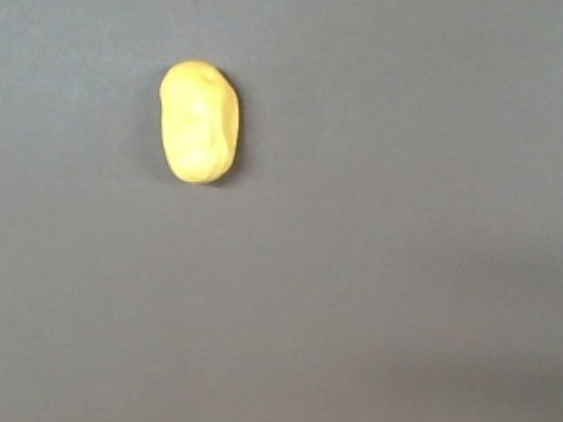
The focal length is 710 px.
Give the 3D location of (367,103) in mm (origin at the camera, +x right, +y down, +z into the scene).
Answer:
(68, -83, 574)

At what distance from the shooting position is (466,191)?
57.3cm

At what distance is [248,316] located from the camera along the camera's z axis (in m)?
0.596

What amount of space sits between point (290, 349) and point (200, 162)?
175 mm

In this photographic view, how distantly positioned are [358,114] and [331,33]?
0.065m

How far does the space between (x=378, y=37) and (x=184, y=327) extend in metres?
0.282

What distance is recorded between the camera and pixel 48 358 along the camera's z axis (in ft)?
2.013

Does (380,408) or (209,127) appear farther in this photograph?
(380,408)

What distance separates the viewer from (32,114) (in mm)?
597

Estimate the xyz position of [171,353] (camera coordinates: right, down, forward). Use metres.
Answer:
(-0.094, 0.122, 0.604)

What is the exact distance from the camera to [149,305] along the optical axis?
60.2cm

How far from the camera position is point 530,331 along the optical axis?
0.578m

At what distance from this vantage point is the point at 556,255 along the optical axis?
571 millimetres

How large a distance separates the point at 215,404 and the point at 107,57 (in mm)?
298

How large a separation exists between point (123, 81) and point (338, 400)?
1.036 ft

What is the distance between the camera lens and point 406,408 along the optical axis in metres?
0.591

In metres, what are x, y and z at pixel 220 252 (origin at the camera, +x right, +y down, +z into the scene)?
(-0.050, 0.035, 0.593)

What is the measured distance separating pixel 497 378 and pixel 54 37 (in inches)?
17.93

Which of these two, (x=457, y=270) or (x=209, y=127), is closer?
(x=209, y=127)

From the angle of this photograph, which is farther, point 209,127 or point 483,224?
point 483,224

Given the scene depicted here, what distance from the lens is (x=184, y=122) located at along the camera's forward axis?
0.535 m
